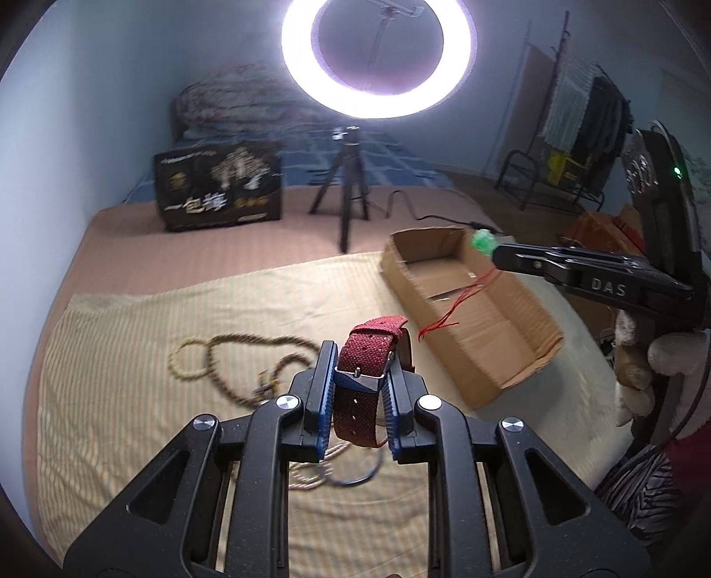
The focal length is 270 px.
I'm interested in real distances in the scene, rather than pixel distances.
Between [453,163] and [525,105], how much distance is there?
892mm

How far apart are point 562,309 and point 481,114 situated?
185.4 centimetres

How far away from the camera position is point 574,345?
1.203ft

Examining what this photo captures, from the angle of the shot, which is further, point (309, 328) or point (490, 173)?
point (490, 173)

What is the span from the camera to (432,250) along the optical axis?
0.45m

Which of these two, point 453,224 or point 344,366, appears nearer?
point 344,366

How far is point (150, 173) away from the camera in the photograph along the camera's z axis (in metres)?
0.63

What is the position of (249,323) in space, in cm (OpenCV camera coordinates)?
(-13.1, 5.3, 31.4)

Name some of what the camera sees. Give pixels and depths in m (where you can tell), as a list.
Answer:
- cream bead bracelet (177, 369)
- red woven watch strap (369, 351): 0.104 m
- clothes rack (577, 134)
- box (511, 356): 0.329 m
- dark bangle (337, 476)
- striped cloth (133, 338): 0.254 m

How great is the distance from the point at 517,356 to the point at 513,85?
2222 mm

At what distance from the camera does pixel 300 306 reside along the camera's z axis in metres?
0.35

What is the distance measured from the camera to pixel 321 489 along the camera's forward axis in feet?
0.64

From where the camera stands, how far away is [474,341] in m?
0.34

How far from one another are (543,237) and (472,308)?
1483 millimetres

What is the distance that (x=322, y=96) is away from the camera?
326 millimetres

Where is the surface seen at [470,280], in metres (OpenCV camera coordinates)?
(0.190, 0.000, 0.432)

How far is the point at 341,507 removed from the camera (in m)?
0.18
